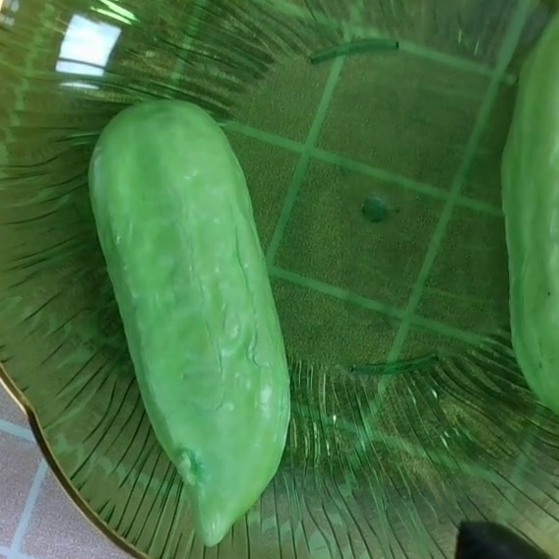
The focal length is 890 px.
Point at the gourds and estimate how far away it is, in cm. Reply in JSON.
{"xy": [189, 305], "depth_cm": 24.8}
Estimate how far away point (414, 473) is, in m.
0.287
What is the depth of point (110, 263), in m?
0.259
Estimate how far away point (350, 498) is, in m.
0.284
